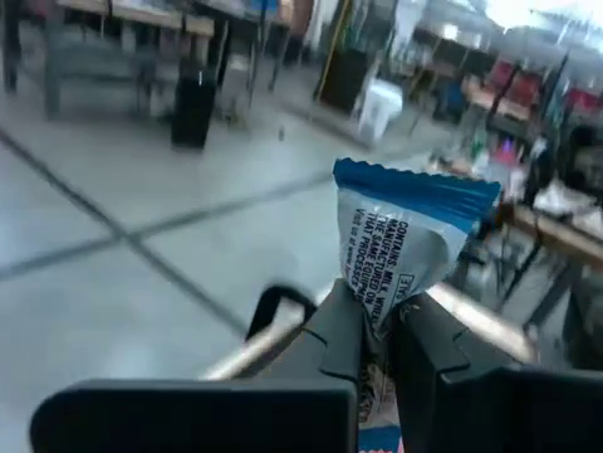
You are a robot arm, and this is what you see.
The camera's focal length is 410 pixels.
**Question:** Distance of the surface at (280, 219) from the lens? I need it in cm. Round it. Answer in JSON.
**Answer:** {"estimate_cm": 281}

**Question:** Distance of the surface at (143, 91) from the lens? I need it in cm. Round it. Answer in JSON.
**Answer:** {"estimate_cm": 386}

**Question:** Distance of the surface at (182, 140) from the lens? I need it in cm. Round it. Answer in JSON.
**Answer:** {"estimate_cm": 338}

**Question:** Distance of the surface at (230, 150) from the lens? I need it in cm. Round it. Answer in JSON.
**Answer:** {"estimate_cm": 365}

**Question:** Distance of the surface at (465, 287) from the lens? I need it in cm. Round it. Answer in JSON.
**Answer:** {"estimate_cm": 258}

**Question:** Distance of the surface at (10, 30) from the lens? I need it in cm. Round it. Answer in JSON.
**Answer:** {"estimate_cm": 323}

